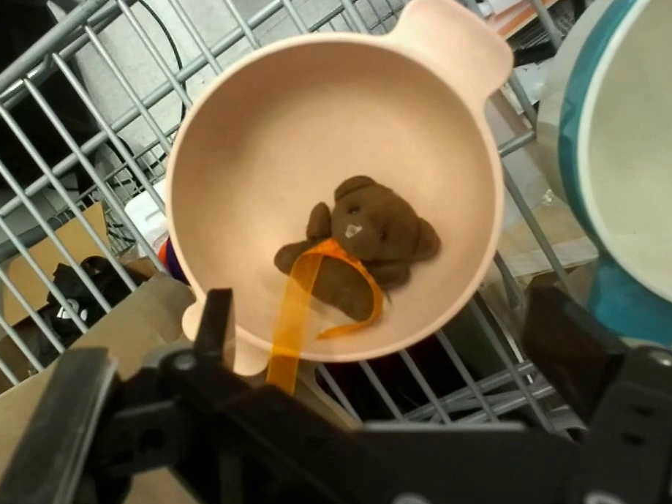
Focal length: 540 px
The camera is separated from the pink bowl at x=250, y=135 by 20.9 centimetres.
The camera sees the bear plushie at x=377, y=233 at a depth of 20.4 centimetres.
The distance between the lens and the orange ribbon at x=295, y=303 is 20.9 centimetres.
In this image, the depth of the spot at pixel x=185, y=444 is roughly 11.4 centimetres.
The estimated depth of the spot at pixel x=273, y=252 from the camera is 22.7 centimetres.
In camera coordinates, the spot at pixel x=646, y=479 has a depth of 7.7 centimetres.
